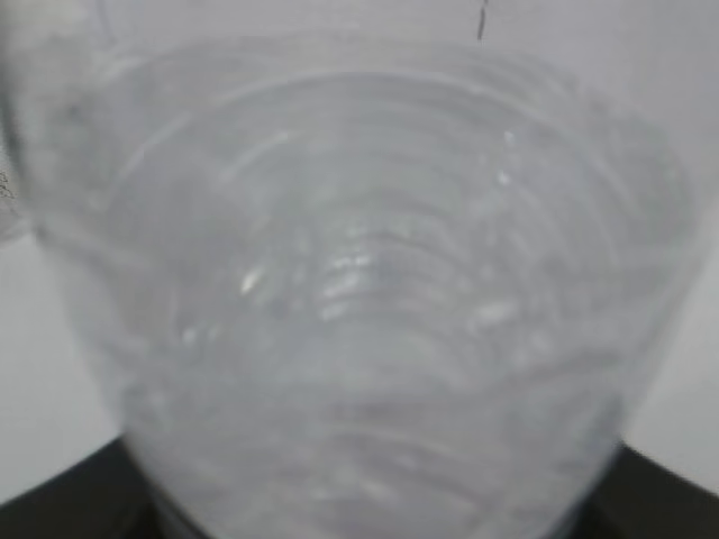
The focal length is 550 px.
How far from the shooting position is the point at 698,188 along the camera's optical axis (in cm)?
39.0

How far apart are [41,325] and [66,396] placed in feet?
0.168

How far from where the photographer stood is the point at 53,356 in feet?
0.861

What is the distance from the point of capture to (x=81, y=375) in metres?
0.255

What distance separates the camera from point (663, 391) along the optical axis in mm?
265

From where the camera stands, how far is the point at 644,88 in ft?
1.306

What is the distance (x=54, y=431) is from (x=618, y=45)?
1.357 feet

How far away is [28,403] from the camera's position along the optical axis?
0.795 ft

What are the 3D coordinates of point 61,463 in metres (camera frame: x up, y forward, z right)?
(-0.086, 0.223, -0.121)

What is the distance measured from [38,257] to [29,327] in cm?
5.6

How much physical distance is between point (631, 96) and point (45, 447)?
0.414 m

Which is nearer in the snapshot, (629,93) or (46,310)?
(46,310)

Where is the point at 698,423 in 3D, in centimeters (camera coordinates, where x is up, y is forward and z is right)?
(-7.9, 25.1, 15.2)

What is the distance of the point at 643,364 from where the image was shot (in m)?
0.278

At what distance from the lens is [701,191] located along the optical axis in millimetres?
390

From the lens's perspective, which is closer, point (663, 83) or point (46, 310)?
point (46, 310)
